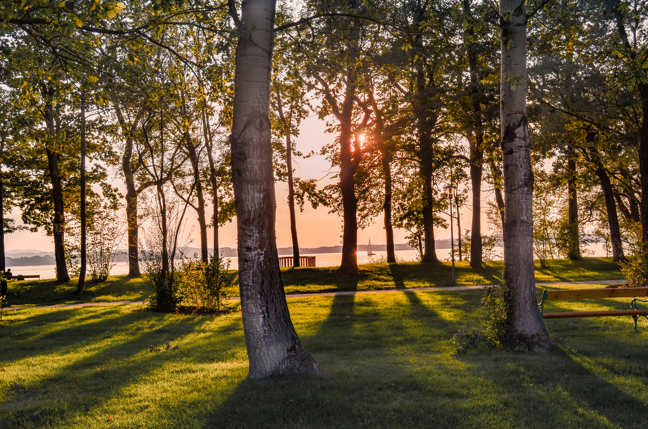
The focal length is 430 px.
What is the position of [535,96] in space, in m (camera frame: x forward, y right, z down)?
(18.31, 9.05, -5.07)

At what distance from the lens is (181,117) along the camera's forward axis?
11.7m

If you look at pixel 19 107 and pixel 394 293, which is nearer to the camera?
pixel 19 107

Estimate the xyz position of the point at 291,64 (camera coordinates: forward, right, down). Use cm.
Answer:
(838, -64, -295)

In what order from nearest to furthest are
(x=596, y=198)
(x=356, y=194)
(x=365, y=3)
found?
(x=365, y=3) → (x=356, y=194) → (x=596, y=198)

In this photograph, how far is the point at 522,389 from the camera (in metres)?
4.68

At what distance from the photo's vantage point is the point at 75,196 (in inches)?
1058

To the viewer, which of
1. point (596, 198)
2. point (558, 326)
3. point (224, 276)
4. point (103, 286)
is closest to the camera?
point (558, 326)

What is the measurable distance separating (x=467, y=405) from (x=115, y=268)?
54080 millimetres

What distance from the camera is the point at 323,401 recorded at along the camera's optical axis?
172 inches

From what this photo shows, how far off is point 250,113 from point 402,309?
354 inches

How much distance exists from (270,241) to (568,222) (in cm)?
2989

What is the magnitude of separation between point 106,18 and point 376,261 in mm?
24775

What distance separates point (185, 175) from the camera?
25625mm

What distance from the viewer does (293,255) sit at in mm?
28125

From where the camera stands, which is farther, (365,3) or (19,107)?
(19,107)

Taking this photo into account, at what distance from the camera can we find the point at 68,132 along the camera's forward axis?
11.5m

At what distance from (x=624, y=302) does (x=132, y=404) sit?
1317 centimetres

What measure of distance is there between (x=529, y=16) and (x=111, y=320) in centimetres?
1244

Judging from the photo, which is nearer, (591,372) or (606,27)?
(591,372)

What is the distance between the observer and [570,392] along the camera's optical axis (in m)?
4.54

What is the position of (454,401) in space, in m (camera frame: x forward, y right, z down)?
(4.35, 1.33, 1.91)

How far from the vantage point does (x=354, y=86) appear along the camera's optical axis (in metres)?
10.3
